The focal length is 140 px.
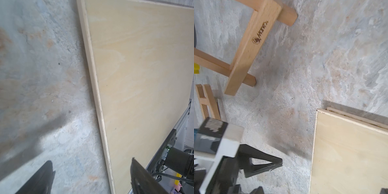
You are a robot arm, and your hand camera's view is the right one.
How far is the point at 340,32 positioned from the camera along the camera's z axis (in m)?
0.186

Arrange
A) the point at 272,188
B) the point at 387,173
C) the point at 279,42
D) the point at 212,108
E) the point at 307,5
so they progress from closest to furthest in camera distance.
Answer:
the point at 387,173
the point at 307,5
the point at 279,42
the point at 272,188
the point at 212,108

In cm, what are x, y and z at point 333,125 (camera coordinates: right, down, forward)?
(6.7, 4.2, 20.8)

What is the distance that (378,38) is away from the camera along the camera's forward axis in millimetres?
153

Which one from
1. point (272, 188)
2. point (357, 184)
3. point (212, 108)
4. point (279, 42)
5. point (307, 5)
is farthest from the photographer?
point (212, 108)

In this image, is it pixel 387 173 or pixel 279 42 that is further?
pixel 279 42

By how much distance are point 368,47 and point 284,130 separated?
0.212 m

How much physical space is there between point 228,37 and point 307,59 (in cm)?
25.1

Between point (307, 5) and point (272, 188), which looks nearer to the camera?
point (307, 5)

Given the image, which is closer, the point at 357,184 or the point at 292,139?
the point at 357,184

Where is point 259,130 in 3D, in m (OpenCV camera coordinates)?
(-0.075, 0.080, 0.369)

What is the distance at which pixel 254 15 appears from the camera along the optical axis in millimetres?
224

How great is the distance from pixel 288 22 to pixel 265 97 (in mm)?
149

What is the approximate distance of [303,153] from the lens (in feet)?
0.876

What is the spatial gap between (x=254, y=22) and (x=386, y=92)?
18.9 centimetres

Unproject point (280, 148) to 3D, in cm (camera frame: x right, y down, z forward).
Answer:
(-2.2, 10.9, 31.8)

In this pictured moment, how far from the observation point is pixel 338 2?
185 millimetres

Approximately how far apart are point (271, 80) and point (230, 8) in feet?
0.614

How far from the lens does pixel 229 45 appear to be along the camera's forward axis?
1.326 feet

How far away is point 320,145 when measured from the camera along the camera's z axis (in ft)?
0.761

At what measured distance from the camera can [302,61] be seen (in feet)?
0.788

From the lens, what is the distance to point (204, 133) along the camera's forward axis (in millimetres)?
204

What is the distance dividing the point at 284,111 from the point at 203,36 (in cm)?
37.0
